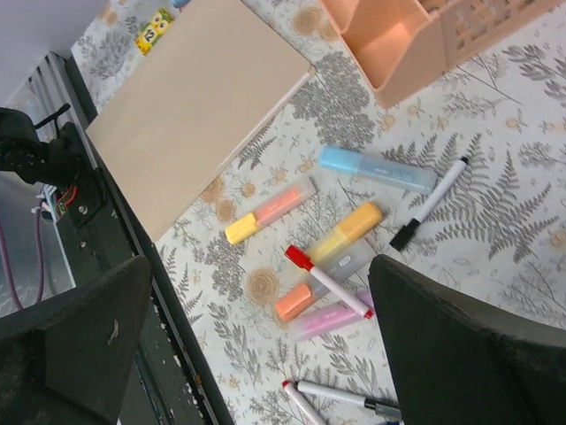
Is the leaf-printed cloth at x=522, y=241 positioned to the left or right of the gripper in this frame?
The leaf-printed cloth at x=522, y=241? right.
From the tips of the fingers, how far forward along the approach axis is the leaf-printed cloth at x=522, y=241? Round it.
About 11 cm.
